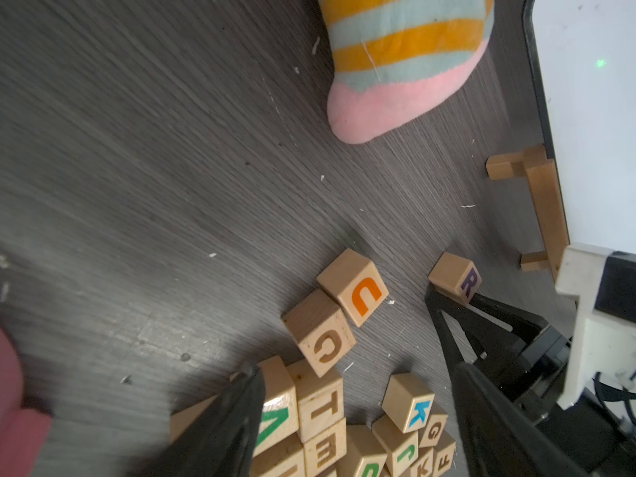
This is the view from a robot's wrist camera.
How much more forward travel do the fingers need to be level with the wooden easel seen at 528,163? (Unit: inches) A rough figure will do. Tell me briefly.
6 in from the fingertips.
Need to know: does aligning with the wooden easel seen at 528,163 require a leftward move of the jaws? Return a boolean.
false
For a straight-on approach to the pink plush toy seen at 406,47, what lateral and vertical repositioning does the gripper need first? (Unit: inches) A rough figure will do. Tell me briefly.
1 in right and 4 in up in the gripper frame.
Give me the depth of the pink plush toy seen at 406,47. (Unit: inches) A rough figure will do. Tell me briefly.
About 4 in.
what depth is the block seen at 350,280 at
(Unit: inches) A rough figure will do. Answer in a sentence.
Its depth is about 6 in.
